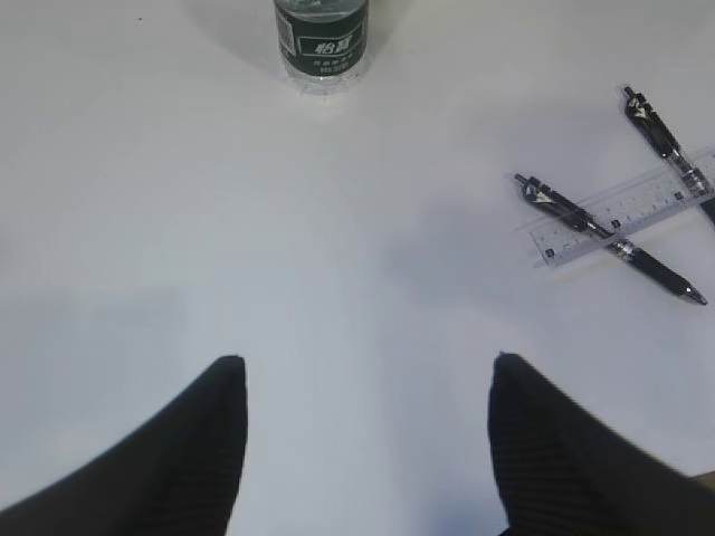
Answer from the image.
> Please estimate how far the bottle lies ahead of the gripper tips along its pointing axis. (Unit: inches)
Around 10.0 inches to go.
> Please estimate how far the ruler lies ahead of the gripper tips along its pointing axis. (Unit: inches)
Around 10.6 inches to go.
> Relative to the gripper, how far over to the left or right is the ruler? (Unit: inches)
Approximately 7.5 inches right.
